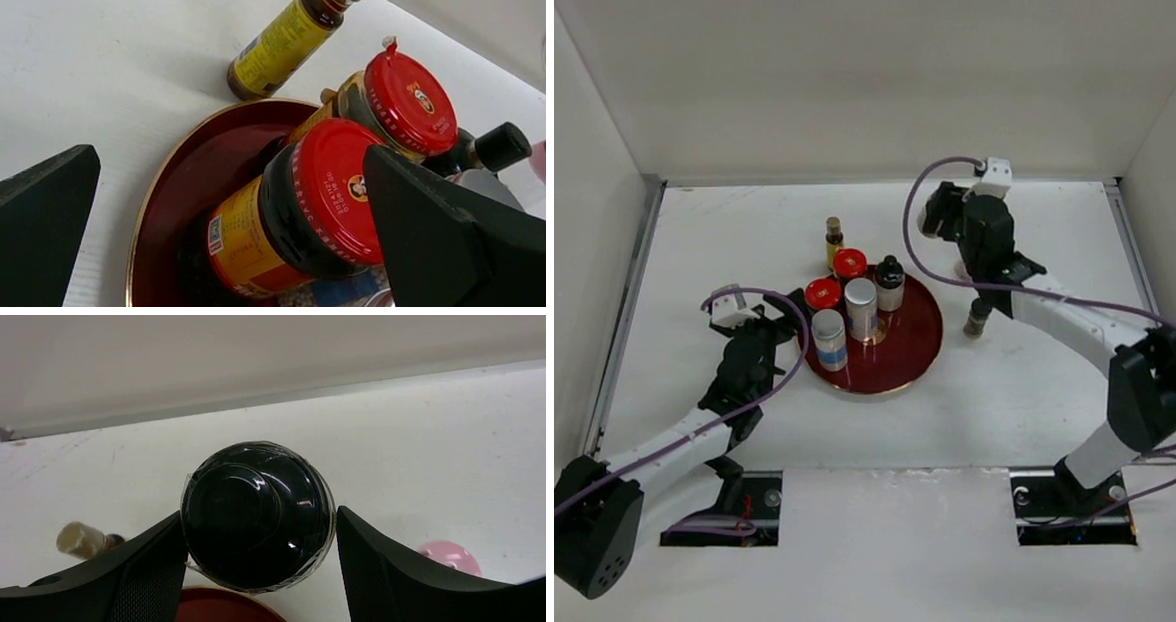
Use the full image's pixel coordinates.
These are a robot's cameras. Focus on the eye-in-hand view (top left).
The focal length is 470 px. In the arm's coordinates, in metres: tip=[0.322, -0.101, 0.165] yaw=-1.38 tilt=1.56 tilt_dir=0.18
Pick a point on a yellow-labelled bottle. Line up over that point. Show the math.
Yellow-labelled bottle: pixel (288, 38)
Going straight down, the gripper lands at: (85, 283)
Error right in the picture ≈ 0.084 m
Error up in the picture ≈ 0.163 m
Picture right, in the arm's axes = (cos(yaw), sin(yaw)) = (cos(-1.38), sin(-1.38)) = (0.190, -0.982)
Picture up, in the arm's axes = (-sin(yaw), cos(yaw)) = (0.982, 0.190)
Move = error right × picture right + error up × picture up = 0.084 × (0.190, -0.982) + 0.163 × (0.982, 0.190) = (0.176, -0.052) m
Goal = tip + move = (0.322, -0.101) + (0.176, -0.052) = (0.498, -0.153) m
Length of the move = √(0.176² + (-0.052)²) = 0.184 m
Lined up to begin with (within 0.02 m)? 0.184 ≥ 0.02, so no
